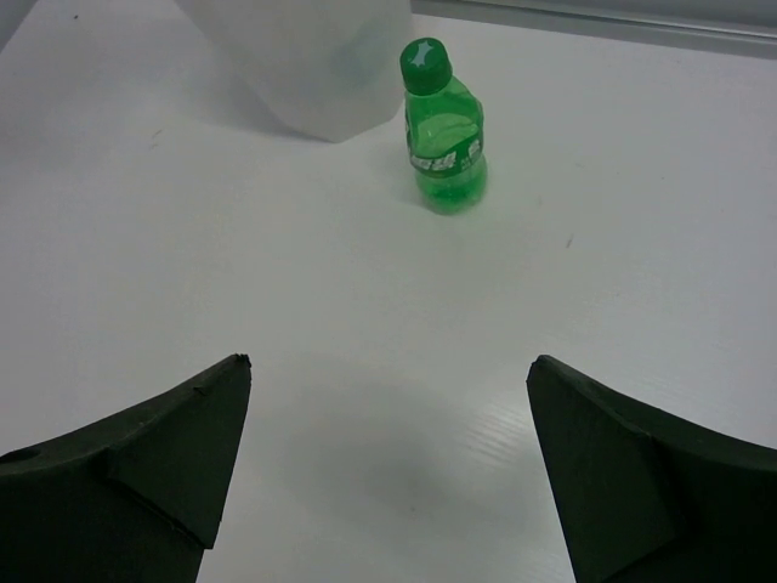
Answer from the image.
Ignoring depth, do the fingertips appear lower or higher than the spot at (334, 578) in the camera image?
higher
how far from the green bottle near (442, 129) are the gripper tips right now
22.8cm
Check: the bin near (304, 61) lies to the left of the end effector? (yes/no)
yes
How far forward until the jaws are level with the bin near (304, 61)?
30.4cm
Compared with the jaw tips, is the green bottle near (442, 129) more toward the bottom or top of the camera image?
top
